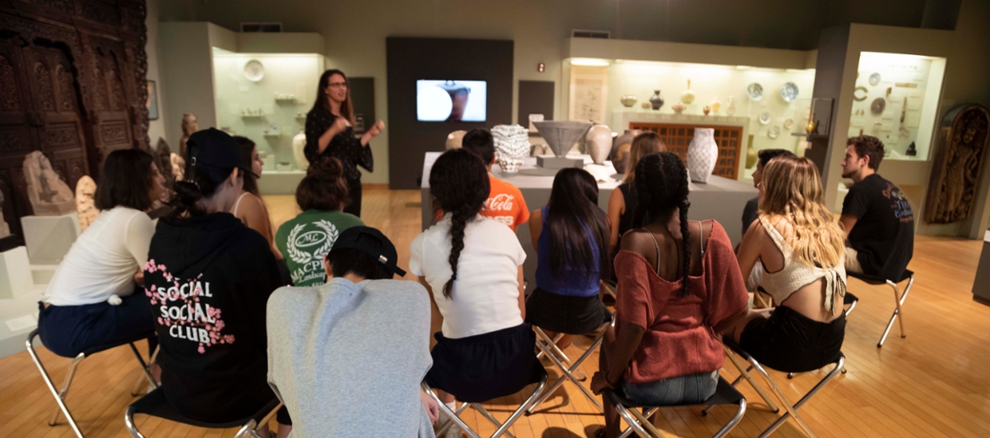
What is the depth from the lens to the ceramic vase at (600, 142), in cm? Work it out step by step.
Opposite edges: (599, 124), (599, 164)
Physical size across the view ≈ 31.1 cm
Size in pixels = 164 - 124 = 40 px
Focal length ≈ 530 px
Distance from the camera = focal length * physical size / size in pixels = 530 * 31.1 / 40 = 412.1 cm
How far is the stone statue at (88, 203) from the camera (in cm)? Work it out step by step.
Opposite edges: (83, 175), (89, 225)
Physical size across the view ≈ 34.8 cm
Size in pixels = sqrt((89 - 83)^2 + (225 - 175)^2) = 50 px
Distance from the camera = focal length * physical size / size in pixels = 530 * 34.8 / 50 = 368.9 cm
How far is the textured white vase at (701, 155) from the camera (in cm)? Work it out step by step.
Opposite edges: (708, 127), (697, 182)
Physical size across the view ≈ 39.2 cm
Size in pixels = sqrt((708 - 697)^2 + (182 - 127)^2) = 56 px
Distance from the camera = focal length * physical size / size in pixels = 530 * 39.2 / 56 = 371.0 cm
